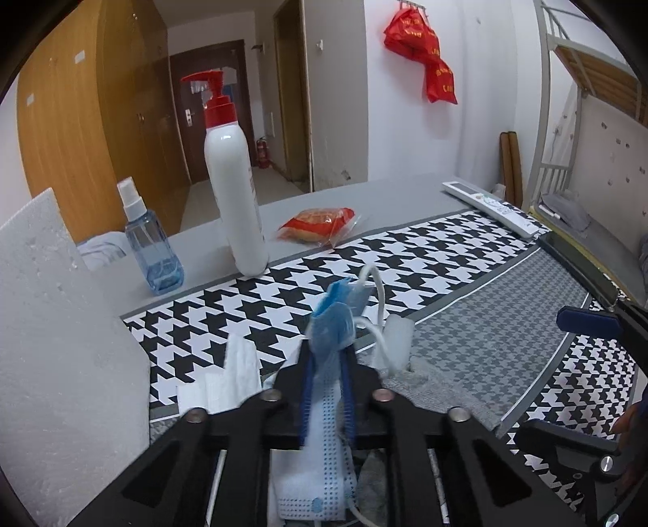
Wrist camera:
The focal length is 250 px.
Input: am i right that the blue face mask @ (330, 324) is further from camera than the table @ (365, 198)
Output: no
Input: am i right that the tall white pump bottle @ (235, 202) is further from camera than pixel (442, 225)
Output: no
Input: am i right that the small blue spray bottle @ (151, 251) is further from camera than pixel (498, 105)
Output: no
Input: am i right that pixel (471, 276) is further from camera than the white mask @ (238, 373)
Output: yes
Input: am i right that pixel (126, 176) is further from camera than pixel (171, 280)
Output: yes
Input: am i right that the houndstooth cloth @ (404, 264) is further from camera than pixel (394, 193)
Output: no
